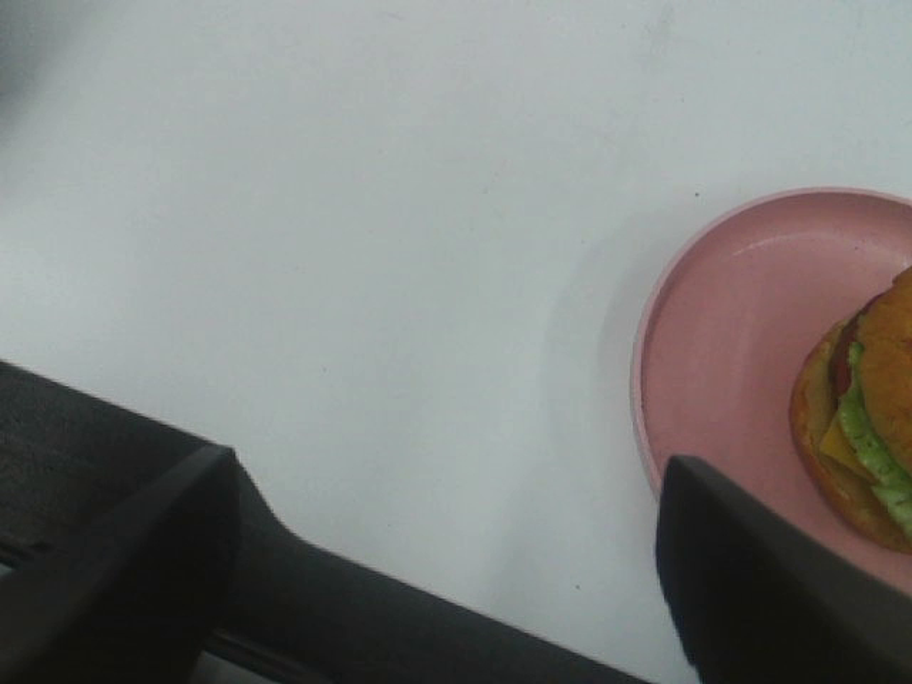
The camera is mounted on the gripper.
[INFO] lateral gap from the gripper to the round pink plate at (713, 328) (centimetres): right: 12.6
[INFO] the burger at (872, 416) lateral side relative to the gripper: right
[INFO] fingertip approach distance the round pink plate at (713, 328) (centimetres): 21.1
